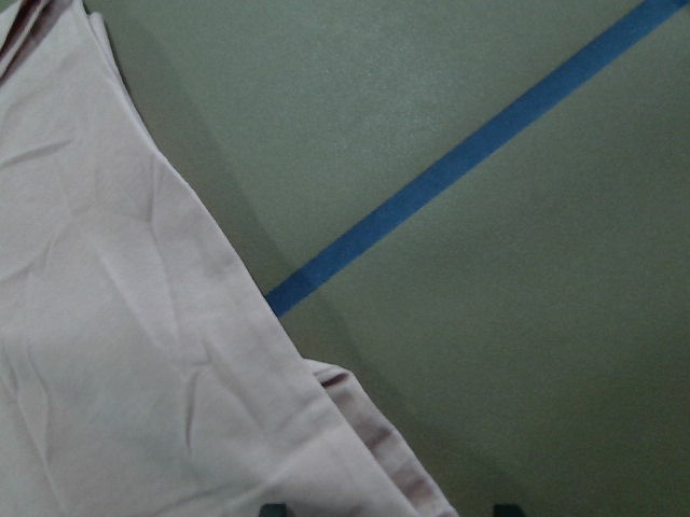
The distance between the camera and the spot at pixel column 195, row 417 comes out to 17.1cm.
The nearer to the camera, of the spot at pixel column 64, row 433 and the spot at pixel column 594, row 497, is the spot at pixel column 594, row 497.
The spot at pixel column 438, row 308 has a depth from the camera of 16.4cm.
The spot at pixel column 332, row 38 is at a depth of 19.7cm.
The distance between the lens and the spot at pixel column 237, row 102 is 20.2cm.
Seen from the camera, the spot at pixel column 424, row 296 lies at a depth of 16.6cm.
